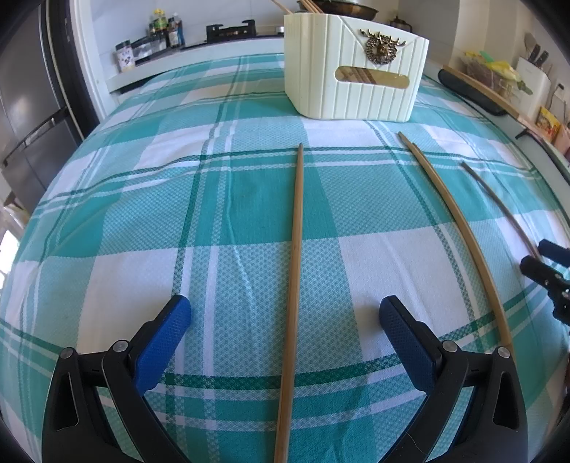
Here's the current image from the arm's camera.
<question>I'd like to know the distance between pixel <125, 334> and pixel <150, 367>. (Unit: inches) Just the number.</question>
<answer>2.1</answer>
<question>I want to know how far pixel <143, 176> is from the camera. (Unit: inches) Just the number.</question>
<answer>6.9</answer>
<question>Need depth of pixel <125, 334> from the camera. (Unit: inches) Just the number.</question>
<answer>3.7</answer>
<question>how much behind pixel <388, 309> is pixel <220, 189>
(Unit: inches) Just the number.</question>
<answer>2.5</answer>
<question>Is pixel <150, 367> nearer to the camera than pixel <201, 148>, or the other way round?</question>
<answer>pixel <150, 367></answer>
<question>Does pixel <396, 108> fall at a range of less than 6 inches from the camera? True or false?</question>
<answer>false</answer>
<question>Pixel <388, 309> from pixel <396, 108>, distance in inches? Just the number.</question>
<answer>9.6</answer>
